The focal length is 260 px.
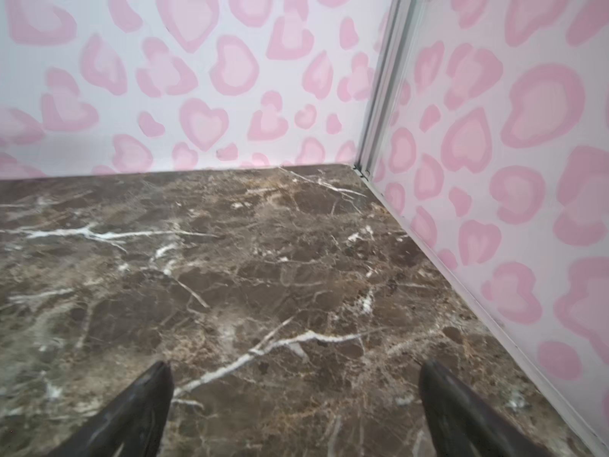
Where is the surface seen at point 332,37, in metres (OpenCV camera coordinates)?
(0.040, -0.266, 0.384)

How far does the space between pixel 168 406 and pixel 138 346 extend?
0.422ft

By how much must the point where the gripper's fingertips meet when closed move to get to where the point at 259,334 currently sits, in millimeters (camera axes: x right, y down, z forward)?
(-34, 33, 119)

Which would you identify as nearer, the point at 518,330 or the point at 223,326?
the point at 223,326

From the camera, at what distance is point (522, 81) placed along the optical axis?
0.27 m

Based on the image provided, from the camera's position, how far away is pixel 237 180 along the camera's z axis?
389 millimetres

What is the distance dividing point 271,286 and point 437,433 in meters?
0.18

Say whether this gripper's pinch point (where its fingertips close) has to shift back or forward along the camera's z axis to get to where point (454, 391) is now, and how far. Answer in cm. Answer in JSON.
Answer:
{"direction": "back", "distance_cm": 1.7}

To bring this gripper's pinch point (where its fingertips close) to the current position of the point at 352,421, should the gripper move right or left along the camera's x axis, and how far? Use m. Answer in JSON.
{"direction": "right", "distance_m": 0.037}

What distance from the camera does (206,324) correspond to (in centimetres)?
21.4

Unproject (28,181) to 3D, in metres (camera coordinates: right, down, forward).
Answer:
(-0.374, -0.060, 0.332)

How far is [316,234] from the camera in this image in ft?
1.04

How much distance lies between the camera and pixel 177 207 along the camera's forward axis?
32.6 cm

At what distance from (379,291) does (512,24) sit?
0.967 ft

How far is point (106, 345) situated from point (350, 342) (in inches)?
7.66

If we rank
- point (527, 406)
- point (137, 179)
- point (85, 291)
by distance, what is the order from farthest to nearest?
point (137, 179) → point (85, 291) → point (527, 406)

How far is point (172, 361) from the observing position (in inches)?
7.45

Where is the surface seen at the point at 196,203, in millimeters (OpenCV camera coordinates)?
(-145, -31, 336)

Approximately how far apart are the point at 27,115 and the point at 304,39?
1.283ft

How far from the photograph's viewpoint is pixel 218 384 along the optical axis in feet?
0.60

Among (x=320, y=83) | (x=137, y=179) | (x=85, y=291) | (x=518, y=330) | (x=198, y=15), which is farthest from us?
(x=320, y=83)

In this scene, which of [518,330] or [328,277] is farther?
[518,330]

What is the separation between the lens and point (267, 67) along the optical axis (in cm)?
38.2

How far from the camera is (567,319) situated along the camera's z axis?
25.5 cm

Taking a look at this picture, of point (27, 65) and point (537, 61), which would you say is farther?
point (27, 65)

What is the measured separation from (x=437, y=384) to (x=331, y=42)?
434 millimetres

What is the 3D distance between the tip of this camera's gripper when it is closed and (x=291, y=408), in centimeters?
10.7
